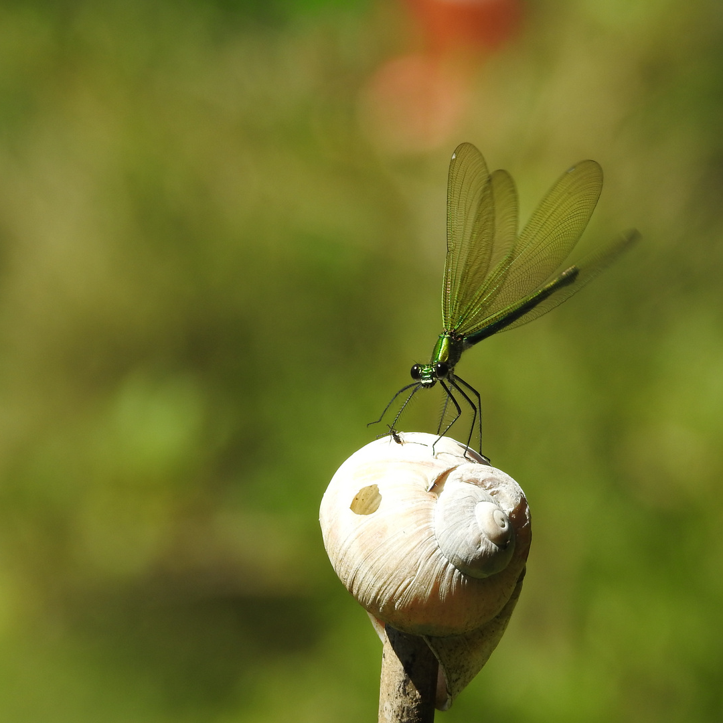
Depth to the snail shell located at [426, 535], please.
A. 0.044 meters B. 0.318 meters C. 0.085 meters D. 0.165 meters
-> D
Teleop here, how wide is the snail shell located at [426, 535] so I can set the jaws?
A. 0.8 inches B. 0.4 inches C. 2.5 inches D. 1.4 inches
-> D
